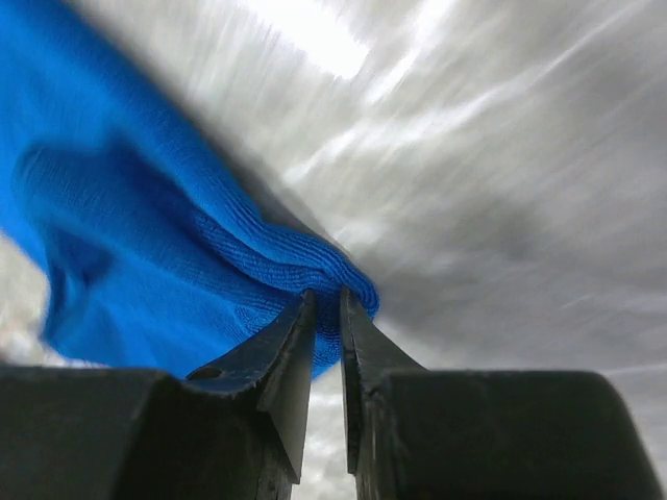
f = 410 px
depth at the spot at pixel x=287, y=411 ... 8.4 centimetres
the towel at x=137, y=250 camera range ... 15.0 centimetres
depth at the spot at pixel x=585, y=63 ... 8.7 centimetres
camera distance difference the spot at pixel x=258, y=246 vs the spot at pixel x=490, y=60 ... 4.9 centimetres
range delta the spot at pixel x=118, y=102 minus the spot at pixel x=469, y=32 ... 4.1 centimetres
depth to the spot at pixel x=299, y=101 ... 11.7 centimetres
